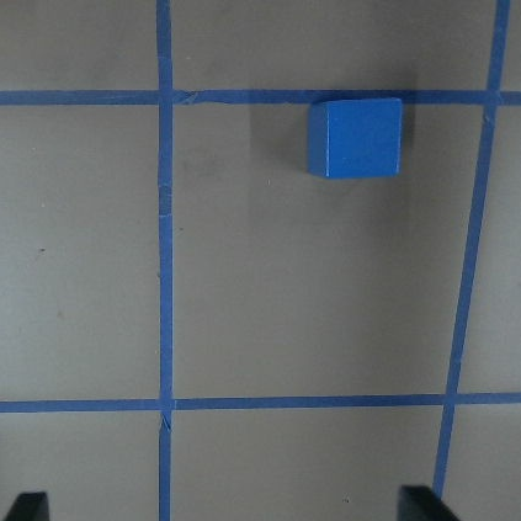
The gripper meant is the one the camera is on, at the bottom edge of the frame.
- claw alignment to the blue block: 102 millimetres to the right, 138 millimetres up
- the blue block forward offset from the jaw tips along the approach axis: 228 millimetres
